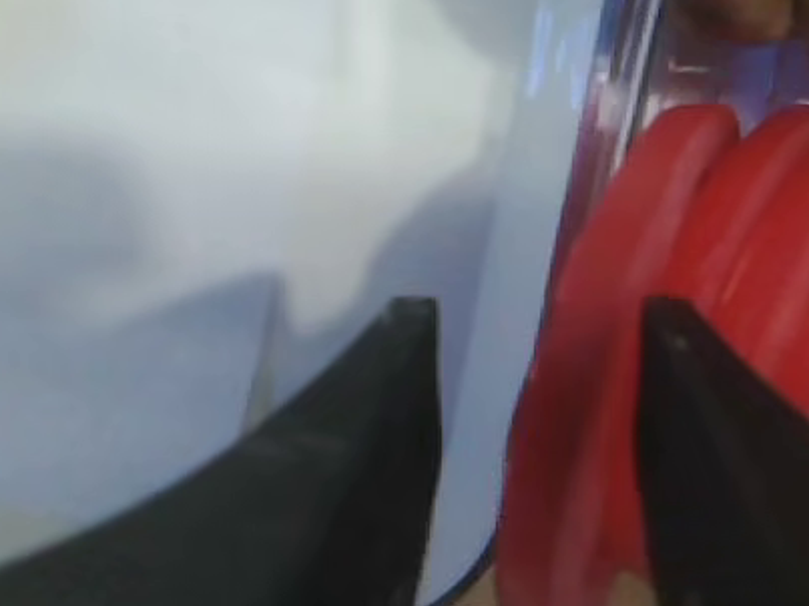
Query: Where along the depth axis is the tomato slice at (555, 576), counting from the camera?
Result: About 5.1 inches from the camera.
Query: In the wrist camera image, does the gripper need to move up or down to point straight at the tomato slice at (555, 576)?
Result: Down, in its own frame.
